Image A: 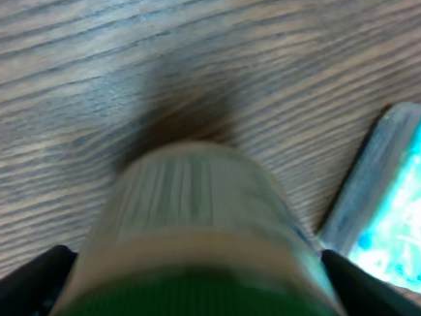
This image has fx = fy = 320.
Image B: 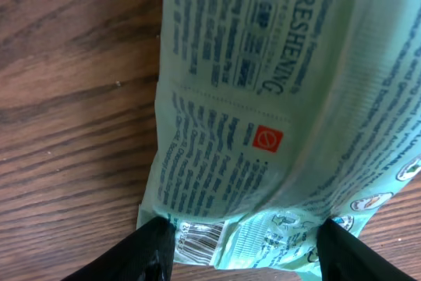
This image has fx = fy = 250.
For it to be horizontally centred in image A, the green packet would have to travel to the left.
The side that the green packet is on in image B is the right.
